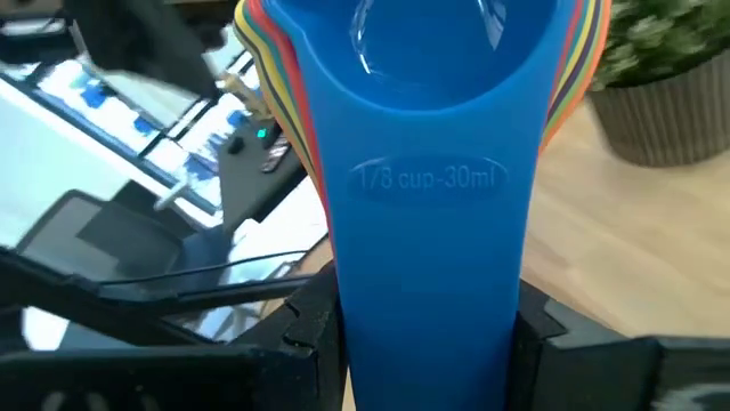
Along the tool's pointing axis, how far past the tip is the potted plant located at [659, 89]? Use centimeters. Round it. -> Around 22 cm forward.
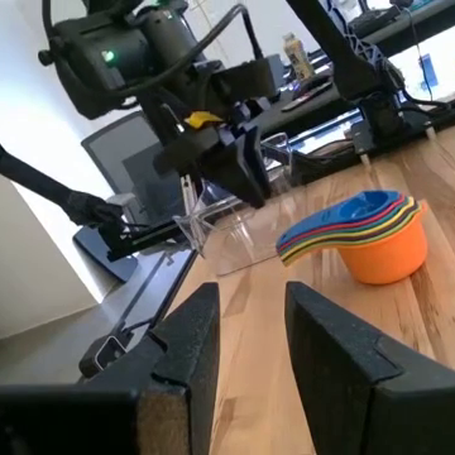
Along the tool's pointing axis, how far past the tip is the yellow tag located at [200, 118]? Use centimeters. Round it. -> Around 28 cm forward.
